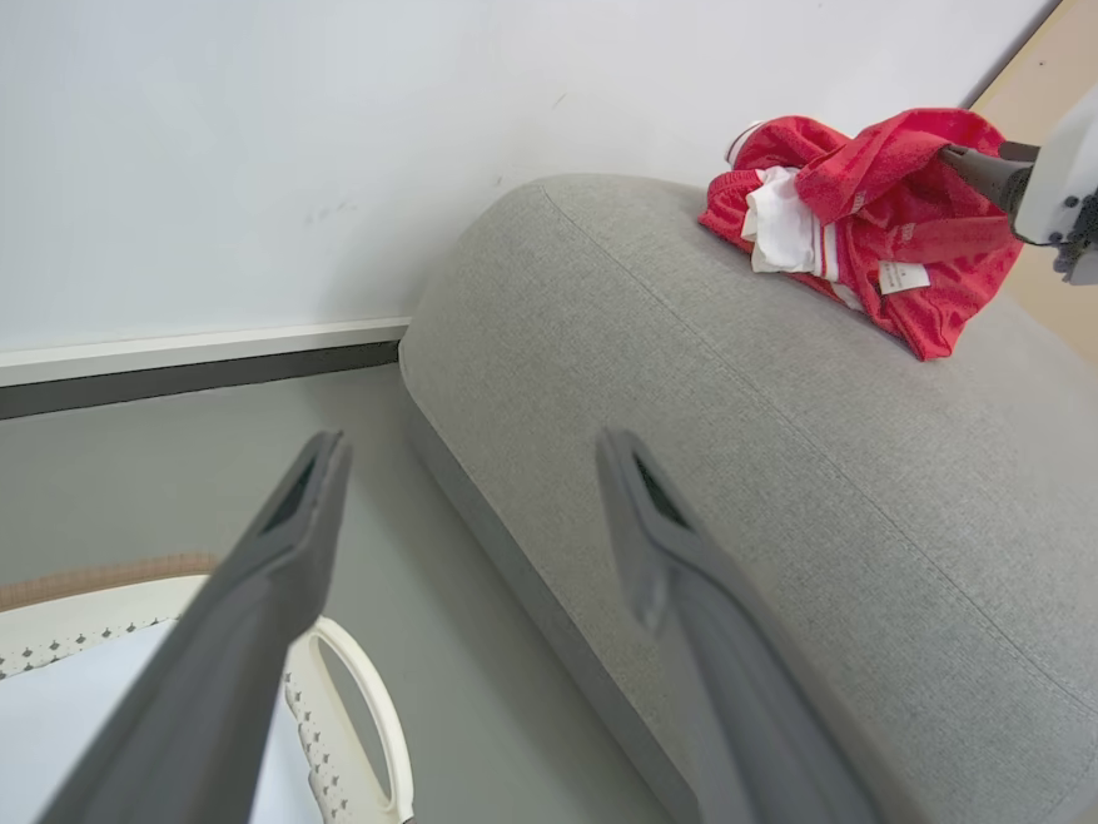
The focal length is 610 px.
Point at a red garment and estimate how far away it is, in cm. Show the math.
Pixel: (904, 212)
Opposite edges: (763, 124), (1007, 272)
Size in the image = sqrt((1007 - 763)^2 + (272 - 124)^2) = 285 px
Actual size: about 20.1 cm
Depth = focal length * actual size / size in the image = 610 * 20.1 / 285 = 43.0 cm
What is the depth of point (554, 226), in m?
0.478
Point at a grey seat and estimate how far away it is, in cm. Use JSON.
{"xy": [904, 484], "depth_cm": 35.6}
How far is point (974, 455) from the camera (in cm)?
38.7
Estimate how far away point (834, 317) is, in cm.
44.6
